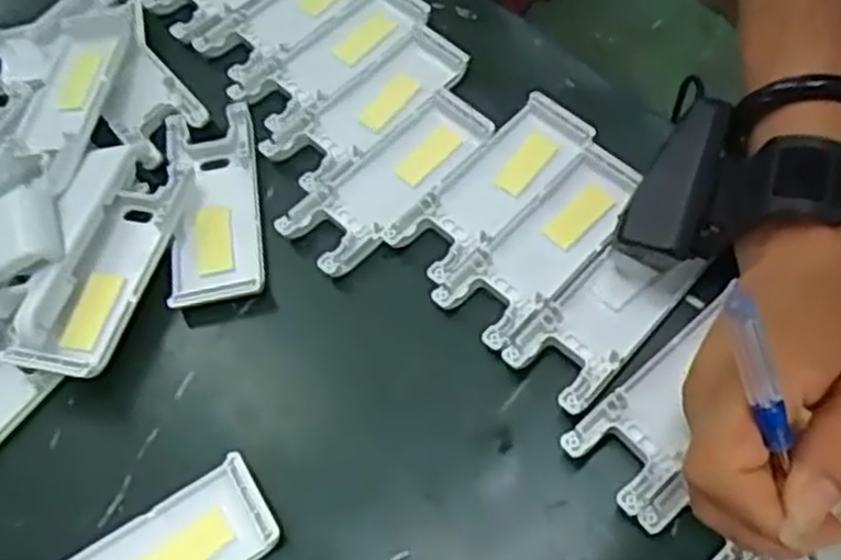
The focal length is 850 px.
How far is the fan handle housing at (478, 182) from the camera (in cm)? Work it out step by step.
Edge pixels: (396, 248), (552, 100)
True size ≈ 9.9 cm
Size in pixels = sqrt((552 - 396)^2 + (248 - 100)^2) = 215 px
Distance = focal length * true size / size in pixels = 850 * 9.9 / 215 = 39.1 cm
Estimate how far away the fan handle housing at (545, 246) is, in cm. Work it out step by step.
Edge pixels: (445, 310), (611, 154)
True size ≈ 10.1 cm
Size in pixels = sqrt((611 - 445)^2 + (310 - 154)^2) = 228 px
Distance = focal length * true size / size in pixels = 850 * 10.1 / 228 = 37.7 cm
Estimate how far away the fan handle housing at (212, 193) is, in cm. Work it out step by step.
Edge pixels: (229, 105), (231, 300)
True size ≈ 9.0 cm
Size in pixels = sqrt((231 - 229)^2 + (300 - 105)^2) = 195 px
Distance = focal length * true size / size in pixels = 850 * 9.0 / 195 = 39.2 cm
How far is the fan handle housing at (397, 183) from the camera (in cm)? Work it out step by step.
Edge pixels: (318, 268), (477, 112)
True size ≈ 10.4 cm
Size in pixels = sqrt((477 - 318)^2 + (268 - 112)^2) = 223 px
Distance = focal length * true size / size in pixels = 850 * 10.4 / 223 = 39.6 cm
